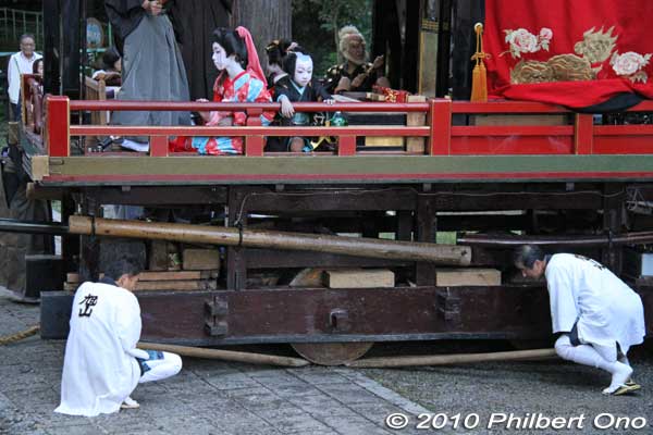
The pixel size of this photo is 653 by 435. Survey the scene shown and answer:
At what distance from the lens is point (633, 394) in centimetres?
1106

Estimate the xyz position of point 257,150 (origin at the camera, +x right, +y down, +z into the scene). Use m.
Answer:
(-0.45, -0.43, 10.90)

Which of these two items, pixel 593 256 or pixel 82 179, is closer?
pixel 82 179

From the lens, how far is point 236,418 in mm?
9854

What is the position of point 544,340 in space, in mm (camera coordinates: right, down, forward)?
(1604, 908, 12393)

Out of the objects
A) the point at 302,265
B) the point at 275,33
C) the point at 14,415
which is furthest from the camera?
the point at 275,33

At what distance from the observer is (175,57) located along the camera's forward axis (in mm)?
12199

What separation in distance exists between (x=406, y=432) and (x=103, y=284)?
208 centimetres

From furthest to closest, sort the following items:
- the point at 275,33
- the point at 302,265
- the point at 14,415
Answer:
the point at 275,33
the point at 302,265
the point at 14,415

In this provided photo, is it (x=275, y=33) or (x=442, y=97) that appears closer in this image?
(x=442, y=97)

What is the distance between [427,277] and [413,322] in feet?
1.09

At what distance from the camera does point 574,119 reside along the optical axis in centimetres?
1155

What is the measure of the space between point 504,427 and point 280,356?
8.17 feet

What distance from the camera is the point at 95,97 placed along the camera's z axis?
12393mm

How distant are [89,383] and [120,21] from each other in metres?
3.06

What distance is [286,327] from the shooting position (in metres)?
11.5

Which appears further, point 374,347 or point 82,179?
point 374,347

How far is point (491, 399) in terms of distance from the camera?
1077cm

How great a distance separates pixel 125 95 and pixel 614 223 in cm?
359

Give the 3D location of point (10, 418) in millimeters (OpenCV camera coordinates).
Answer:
(-1844, 1171, 9831)

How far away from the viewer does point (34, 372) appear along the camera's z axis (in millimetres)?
11383

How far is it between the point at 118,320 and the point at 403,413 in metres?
1.79

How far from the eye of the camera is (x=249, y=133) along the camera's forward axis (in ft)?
35.5
